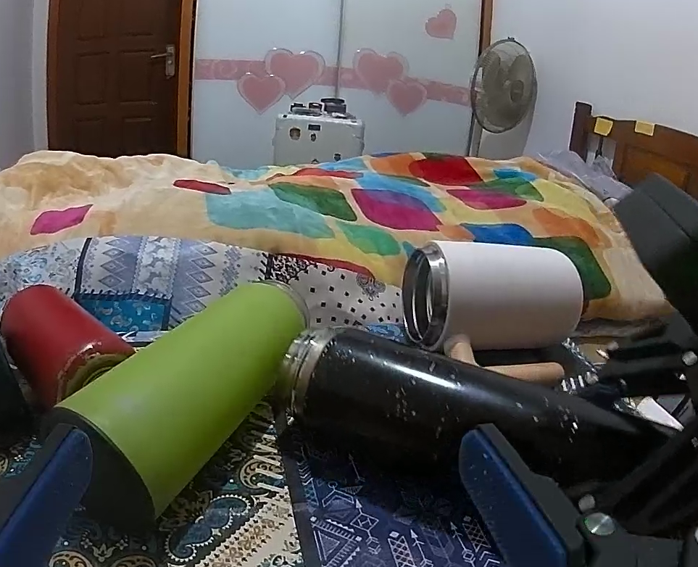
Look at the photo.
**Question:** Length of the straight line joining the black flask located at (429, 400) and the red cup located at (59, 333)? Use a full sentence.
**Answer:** Between the black flask located at (429, 400) and the red cup located at (59, 333), the distance is 19.2 cm.

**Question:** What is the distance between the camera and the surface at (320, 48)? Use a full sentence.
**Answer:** The distance from the camera to the surface at (320, 48) is 192.1 cm.

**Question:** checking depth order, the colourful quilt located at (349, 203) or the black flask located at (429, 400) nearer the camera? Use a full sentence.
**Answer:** Out of the colourful quilt located at (349, 203) and the black flask located at (429, 400), closest to the camera is the black flask.

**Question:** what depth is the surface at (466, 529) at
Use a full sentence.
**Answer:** As far as I can tell, the surface at (466, 529) is 18.4 cm from the camera.

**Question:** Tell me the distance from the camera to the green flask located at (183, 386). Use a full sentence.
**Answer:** The image puts the green flask located at (183, 386) at a depth of 17.9 cm.

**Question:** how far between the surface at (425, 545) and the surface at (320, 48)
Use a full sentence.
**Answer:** The segment joining the surface at (425, 545) and the surface at (320, 48) has a length of 214.4 cm.

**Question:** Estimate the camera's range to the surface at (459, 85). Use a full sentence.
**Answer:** The image puts the surface at (459, 85) at a depth of 215.4 cm.

